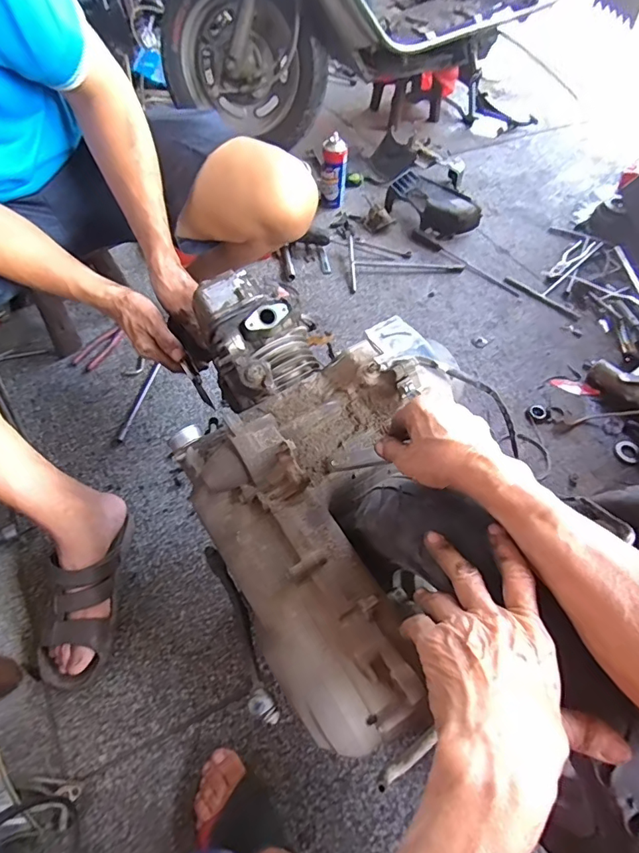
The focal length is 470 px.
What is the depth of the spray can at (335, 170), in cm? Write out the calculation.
Opposite edges: (336, 131), (331, 209)
True span: about 20.6 cm
Span in pixels = sqrt((336 - 331)^2 + (209 - 131)^2) = 78 px
Distance from the camera = focal length * true span / span in pixels = 470 * 20.6 / 78 = 124.1 cm
